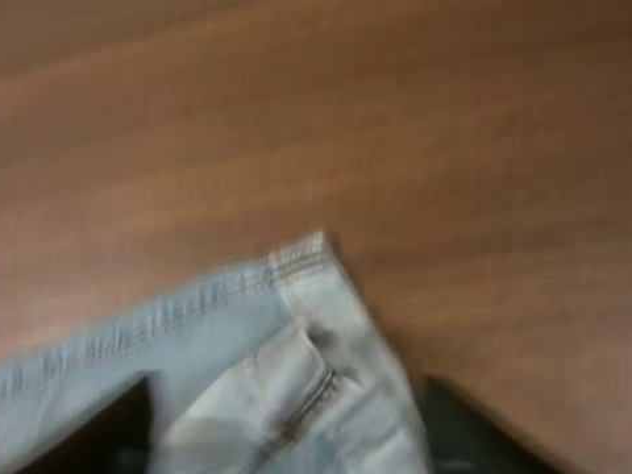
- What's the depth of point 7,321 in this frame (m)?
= 0.262
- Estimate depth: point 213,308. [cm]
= 24.4
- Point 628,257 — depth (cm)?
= 22.0
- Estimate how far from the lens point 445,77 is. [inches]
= 10.8
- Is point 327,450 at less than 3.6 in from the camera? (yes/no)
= No.
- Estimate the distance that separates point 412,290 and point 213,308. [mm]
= 112
